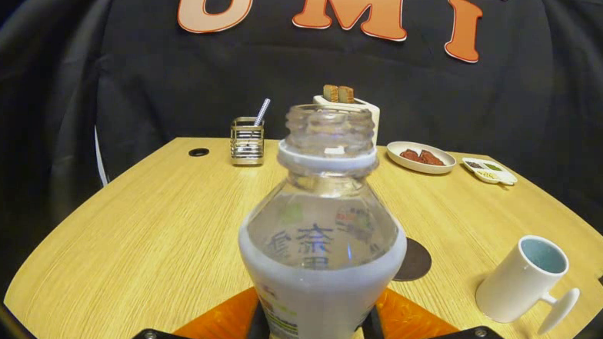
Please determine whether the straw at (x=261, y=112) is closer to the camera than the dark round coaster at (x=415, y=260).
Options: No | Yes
No
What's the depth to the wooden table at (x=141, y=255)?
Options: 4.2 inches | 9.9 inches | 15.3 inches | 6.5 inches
9.9 inches
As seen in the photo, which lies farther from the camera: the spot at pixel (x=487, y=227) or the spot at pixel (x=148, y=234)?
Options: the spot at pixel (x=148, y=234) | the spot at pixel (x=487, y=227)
the spot at pixel (x=487, y=227)
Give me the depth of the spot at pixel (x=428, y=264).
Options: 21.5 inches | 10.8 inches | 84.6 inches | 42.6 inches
10.8 inches
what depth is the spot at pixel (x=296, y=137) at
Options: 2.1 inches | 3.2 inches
3.2 inches
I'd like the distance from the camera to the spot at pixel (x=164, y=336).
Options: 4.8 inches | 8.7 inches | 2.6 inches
2.6 inches
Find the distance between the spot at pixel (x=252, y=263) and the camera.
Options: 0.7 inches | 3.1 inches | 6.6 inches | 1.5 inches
3.1 inches
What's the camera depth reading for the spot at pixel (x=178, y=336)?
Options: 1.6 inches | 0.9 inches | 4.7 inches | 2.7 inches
2.7 inches
